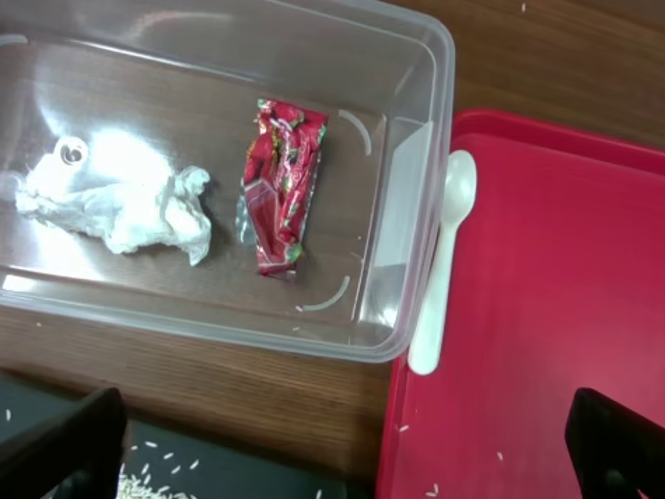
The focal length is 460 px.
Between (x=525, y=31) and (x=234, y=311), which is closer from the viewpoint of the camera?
(x=234, y=311)

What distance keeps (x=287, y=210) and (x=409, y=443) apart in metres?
0.18

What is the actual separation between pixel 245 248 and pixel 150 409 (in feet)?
0.39

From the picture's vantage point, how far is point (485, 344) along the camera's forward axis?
323mm

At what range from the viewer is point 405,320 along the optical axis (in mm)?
221

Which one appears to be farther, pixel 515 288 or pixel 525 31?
pixel 525 31

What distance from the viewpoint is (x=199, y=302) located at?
0.998ft

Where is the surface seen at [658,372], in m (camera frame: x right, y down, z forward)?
(0.252, 0.095, 0.337)

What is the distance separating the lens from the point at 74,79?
1.020ft

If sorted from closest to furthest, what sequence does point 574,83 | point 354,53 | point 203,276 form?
point 354,53, point 203,276, point 574,83

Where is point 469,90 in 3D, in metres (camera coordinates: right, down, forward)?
(0.106, -0.123, 0.347)

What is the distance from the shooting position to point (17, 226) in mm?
296

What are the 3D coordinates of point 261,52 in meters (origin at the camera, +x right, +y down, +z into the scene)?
(-0.046, -0.127, 0.294)

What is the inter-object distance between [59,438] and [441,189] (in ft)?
0.65

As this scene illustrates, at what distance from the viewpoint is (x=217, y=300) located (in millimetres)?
305

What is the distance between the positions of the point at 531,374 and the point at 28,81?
0.40m

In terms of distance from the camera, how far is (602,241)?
344 mm

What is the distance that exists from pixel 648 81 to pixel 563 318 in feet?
0.72

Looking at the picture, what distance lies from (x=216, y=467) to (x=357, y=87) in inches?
10.48

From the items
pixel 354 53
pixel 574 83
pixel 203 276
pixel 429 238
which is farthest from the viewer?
pixel 574 83

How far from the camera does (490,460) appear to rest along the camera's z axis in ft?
1.02

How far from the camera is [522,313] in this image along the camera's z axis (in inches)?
12.95

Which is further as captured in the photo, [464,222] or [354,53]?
[464,222]
